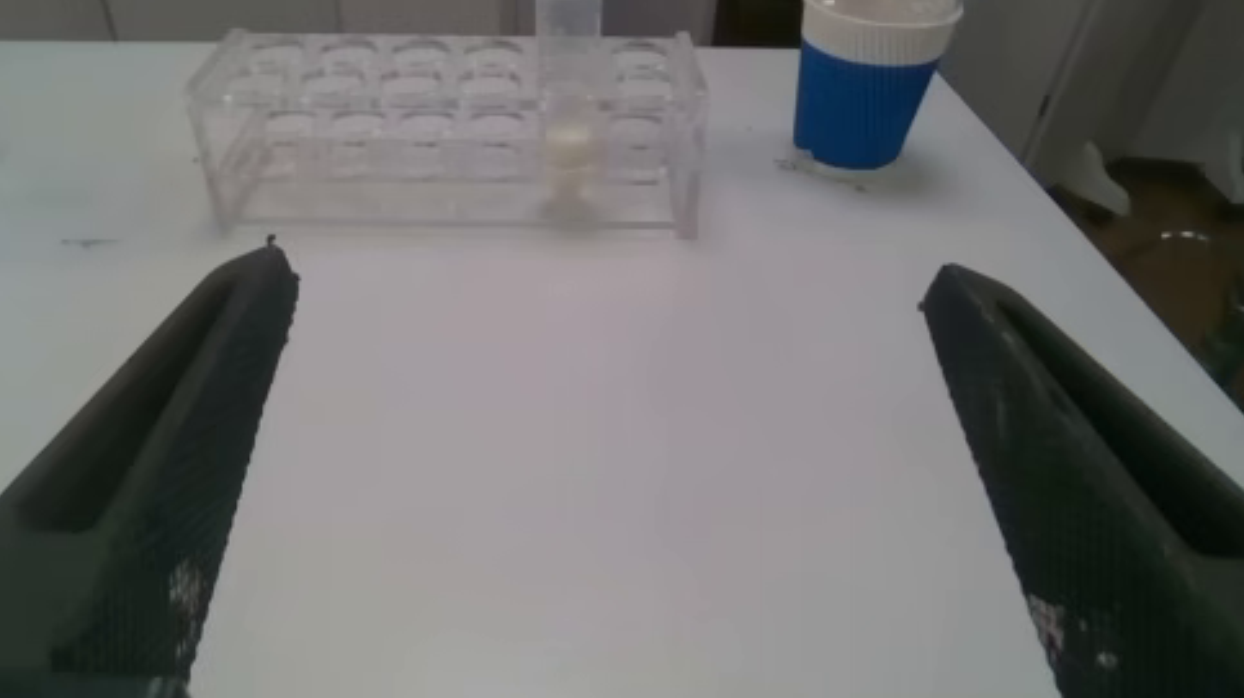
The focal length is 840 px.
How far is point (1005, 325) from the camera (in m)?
0.106
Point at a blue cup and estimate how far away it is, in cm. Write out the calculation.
Position in the image: (882, 19)
Edges: (801, 70), (927, 79)
Apparent size = sqrt((927 - 801)^2 + (79 - 70)^2) = 126 px
Actual size: about 6.2 cm
Depth = focal length * actual size / apparent size = 840 * 6.2 / 126 = 41.3 cm
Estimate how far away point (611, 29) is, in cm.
127.3
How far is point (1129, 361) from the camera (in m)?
0.346
